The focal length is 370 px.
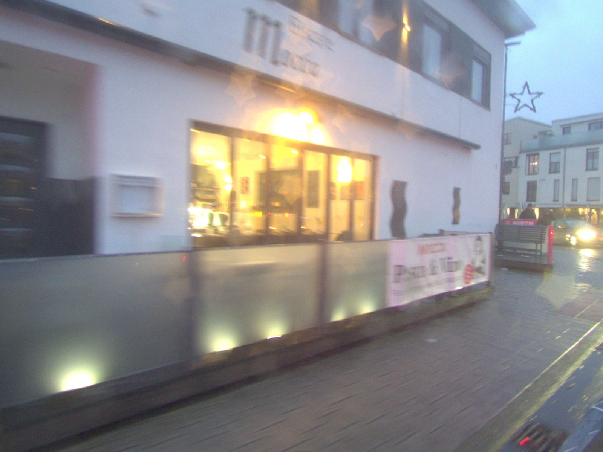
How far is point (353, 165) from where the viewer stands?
296 inches

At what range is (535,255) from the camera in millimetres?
10797

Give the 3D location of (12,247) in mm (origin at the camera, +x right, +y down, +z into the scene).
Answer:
(-4542, 320, 5917)

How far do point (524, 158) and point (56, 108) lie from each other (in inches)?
2062

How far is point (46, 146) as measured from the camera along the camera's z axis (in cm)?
490

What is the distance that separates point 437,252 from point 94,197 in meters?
4.49

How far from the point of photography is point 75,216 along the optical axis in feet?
16.0

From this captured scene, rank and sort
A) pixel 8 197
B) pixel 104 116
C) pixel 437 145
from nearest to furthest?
1. pixel 104 116
2. pixel 8 197
3. pixel 437 145

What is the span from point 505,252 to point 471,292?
5.14ft

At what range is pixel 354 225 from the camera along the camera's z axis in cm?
758

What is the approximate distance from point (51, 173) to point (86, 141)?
640 millimetres

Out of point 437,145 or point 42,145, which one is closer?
point 42,145

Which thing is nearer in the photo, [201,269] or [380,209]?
[201,269]

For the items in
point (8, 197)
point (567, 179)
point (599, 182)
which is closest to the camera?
point (8, 197)

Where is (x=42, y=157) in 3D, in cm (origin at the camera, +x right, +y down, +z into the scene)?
(-339, -86, 491)

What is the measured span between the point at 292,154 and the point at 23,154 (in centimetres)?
706

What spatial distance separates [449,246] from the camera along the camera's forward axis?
5442 millimetres

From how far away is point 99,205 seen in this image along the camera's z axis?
441 centimetres

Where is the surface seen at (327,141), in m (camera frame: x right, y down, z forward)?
(0.48, -1.50, 6.86)

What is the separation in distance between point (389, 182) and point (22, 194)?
21.3ft

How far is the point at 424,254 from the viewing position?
4958mm

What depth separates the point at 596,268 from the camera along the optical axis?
9838mm

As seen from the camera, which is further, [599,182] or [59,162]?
[599,182]
